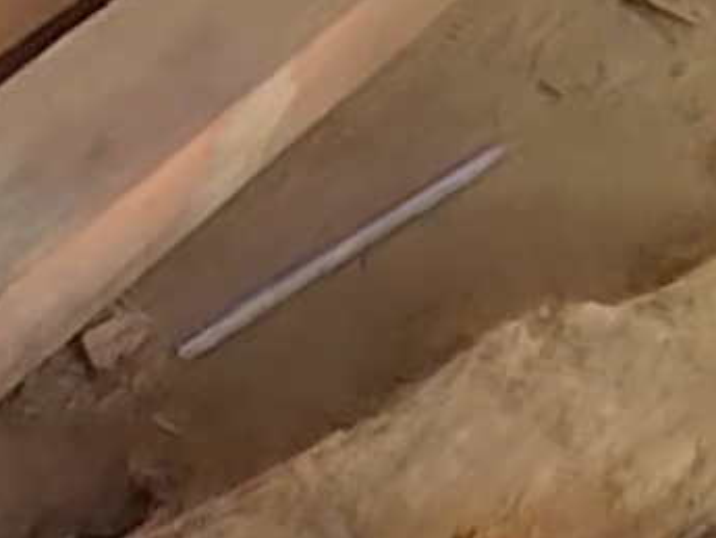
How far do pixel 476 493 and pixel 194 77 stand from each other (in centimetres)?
54.8

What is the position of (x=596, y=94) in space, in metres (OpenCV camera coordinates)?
(0.302, -0.219, 1.745)

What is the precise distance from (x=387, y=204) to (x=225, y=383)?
0.30 metres

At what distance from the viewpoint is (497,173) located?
5.178 feet

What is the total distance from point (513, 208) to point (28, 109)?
1.805 feet

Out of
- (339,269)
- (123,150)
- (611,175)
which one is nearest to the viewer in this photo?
(123,150)

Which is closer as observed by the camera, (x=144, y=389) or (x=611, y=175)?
(x=144, y=389)

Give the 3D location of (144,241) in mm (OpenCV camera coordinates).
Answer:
(-229, -28, 1462)

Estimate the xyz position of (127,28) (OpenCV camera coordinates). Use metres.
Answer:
(-0.251, -0.261, 1.505)

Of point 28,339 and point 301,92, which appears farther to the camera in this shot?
point 301,92

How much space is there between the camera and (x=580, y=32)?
69.40 inches

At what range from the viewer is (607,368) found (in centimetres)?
124.2

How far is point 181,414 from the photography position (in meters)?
1.46

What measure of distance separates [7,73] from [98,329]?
30.0cm

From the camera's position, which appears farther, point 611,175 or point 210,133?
point 611,175

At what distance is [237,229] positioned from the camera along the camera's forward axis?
1581mm

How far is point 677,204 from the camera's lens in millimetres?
1690

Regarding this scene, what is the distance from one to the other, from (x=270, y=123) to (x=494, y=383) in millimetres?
476

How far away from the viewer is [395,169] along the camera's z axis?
162.5cm

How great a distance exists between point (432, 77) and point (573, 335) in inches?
22.47

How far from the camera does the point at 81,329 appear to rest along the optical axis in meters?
1.48

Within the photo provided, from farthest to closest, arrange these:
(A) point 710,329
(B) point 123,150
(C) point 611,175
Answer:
(C) point 611,175 → (B) point 123,150 → (A) point 710,329

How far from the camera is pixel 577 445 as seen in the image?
119.2 cm
